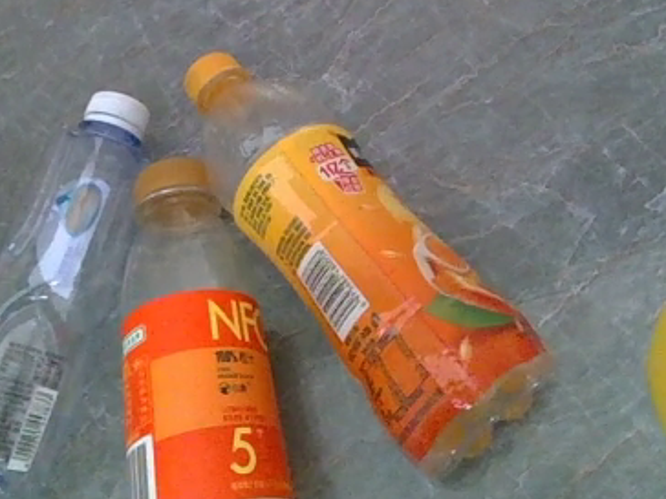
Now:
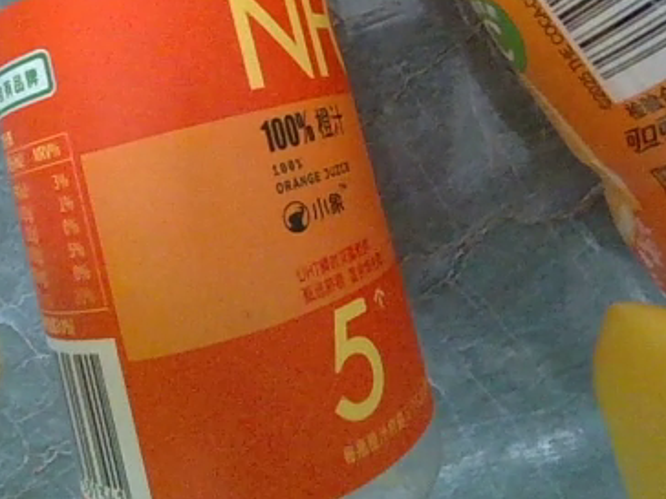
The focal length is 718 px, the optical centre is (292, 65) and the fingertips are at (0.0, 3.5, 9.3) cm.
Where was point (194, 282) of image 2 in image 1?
[182, 408]
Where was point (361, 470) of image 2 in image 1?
[238, 493]
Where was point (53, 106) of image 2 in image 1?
[143, 345]
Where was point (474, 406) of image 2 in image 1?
out of view
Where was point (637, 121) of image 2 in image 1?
[348, 347]
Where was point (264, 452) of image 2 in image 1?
[199, 477]
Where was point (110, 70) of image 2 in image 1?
[163, 330]
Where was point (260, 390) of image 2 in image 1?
[200, 453]
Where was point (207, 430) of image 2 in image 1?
[179, 467]
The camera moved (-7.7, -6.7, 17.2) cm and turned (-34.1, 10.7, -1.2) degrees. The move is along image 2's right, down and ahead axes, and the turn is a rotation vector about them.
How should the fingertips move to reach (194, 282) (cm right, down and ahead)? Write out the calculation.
In image 1: (182, 408)
Lens distortion: small
Corrected for the turn = (182, 408) rotated by (34.1, -10.7, 1.2) degrees = (49, -43)
Parallax in y = -43 - 282 = -325 px
Pixels from centre = -43 - 65 = -108 px
Depth = (focal length * move down - pixels from centre * move ahead) / parallax = (718 * (-6.7) - (-108) * 17.2) / (-325) = (-4810.6 - (-1857.6)) / (-325) = -2953 / (-325) = 9.1 cm
Right of the camera = (x - centre x) * depth / focal length = (194 - 292) * 9.1 / 718 = -1.2 cm
Down from the camera = (y - centre y) * depth / focal length = (282 - 65) * 9.1 / 718 = 2.8 cm
From the fingertips = (right, down, depth) - fingertips = (-1.2, 2.8, 9.1) - (0.0, 3.5, 9.3) = (-1.2, -0.7, -0.2) cm
Is that point where the fingertips would close? yes
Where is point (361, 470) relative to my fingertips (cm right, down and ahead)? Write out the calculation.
In image 1: (238, 493)
Lens distortion: small
Corrected for the turn = (238, 493) rotated by (34.1, -10.7, 1.2) degrees = (110, 25)
Parallax in y = 25 - 470 = -445 px
Pixels from centre = 25 - 65 = -40 px
Depth = (focal length * move down - pixels from centre * move ahead) / parallax = (718 * (-6.7) - (-40) * 17.2) / (-445) = (-4810.6 - (-688)) / (-445) = -4122.6 / (-445) = 9.3 cm
Right of the camera = (x - centre x) * depth / focal length = (361 - 292) * 9.3 / 718 = 0.9 cm
Down from the camera = (y - centre y) * depth / focal length = (470 - 65) * 9.3 / 718 = 5.2 cm
From the fingertips = (right, down, depth) - fingertips = (0.9, 5.2, 9.3) - (0.0, 3.5, 9.3) = (0.9, 1.7, 0.0) cm
Is that point where the fingertips would close? maybe
